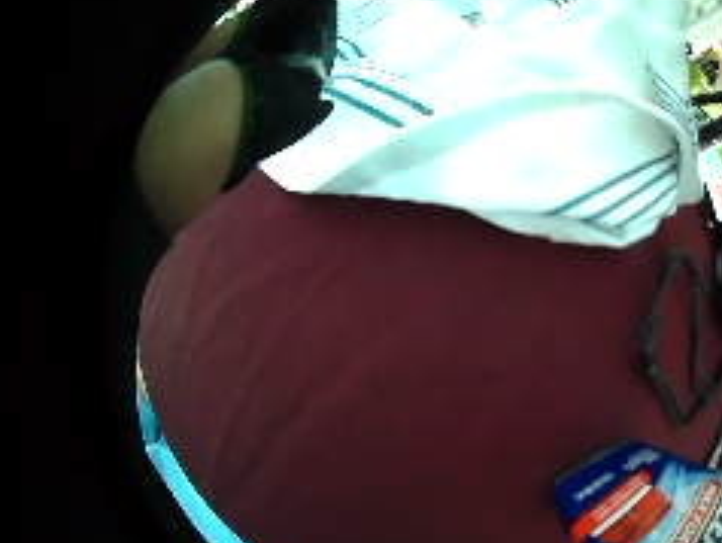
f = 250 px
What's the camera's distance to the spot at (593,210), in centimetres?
8 cm
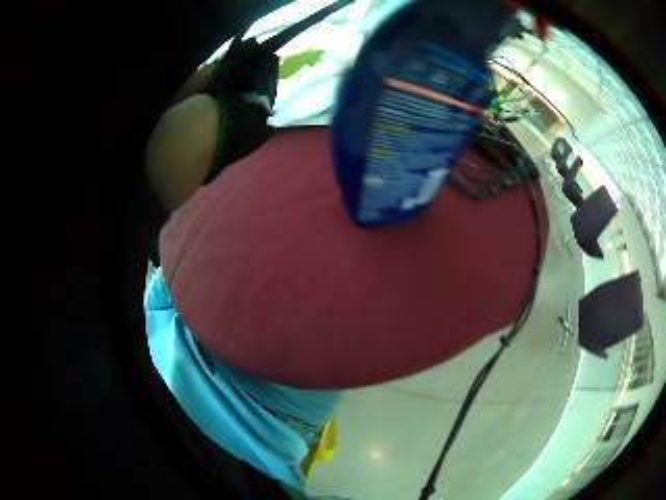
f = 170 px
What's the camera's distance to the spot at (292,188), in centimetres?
15 cm
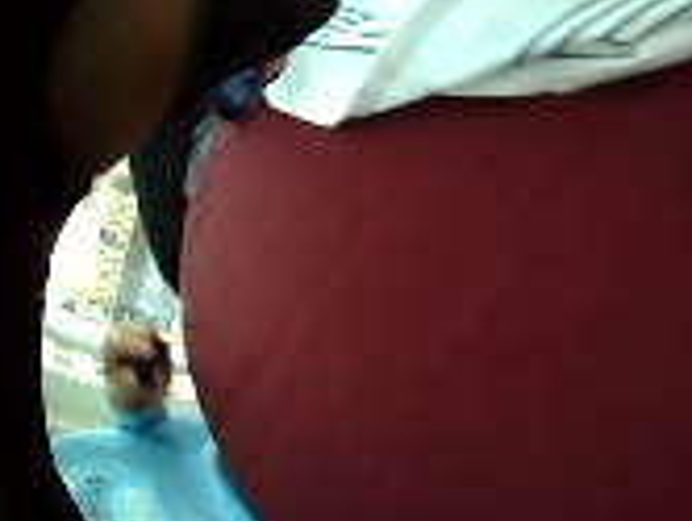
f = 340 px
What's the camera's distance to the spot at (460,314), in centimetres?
14 cm
